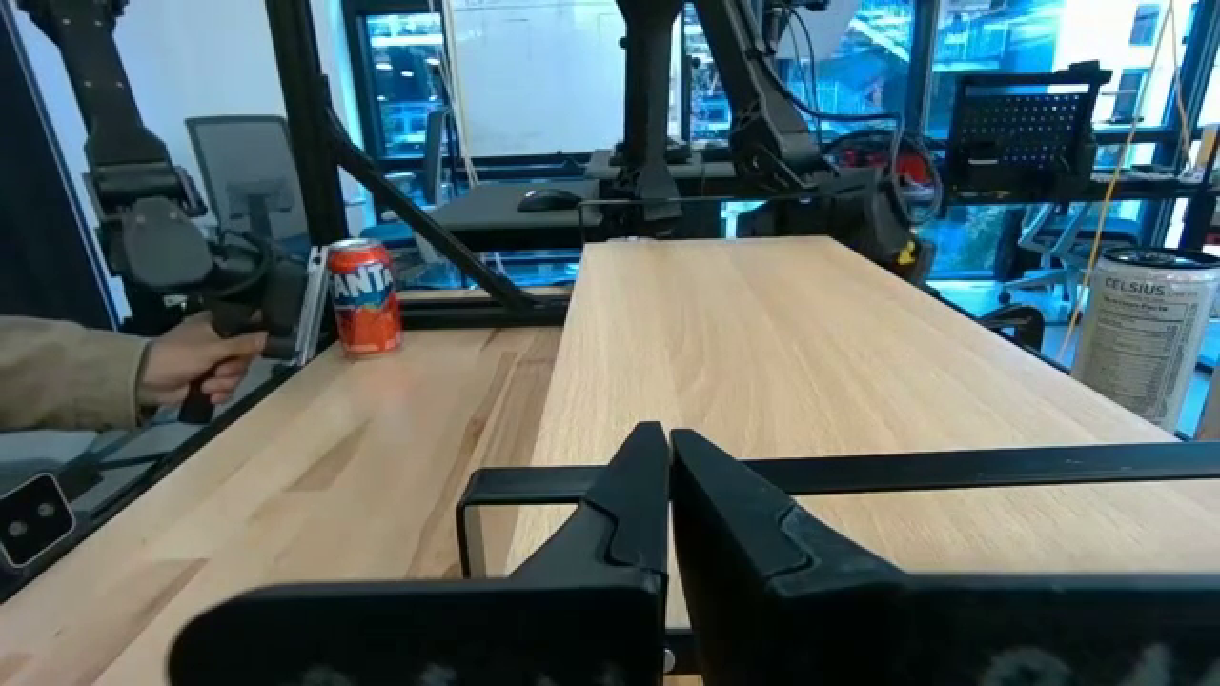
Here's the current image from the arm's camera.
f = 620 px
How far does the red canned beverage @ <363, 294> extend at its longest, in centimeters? It measures roughly 12.9 centimeters.
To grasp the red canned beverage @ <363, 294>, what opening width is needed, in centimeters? 6.8 centimeters or so.
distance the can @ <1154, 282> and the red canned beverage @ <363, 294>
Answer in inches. They're about 26.4 inches apart.
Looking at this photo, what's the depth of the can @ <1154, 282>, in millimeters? 342 millimeters from the camera.
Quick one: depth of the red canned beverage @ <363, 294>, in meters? I'd estimate 0.673 meters.
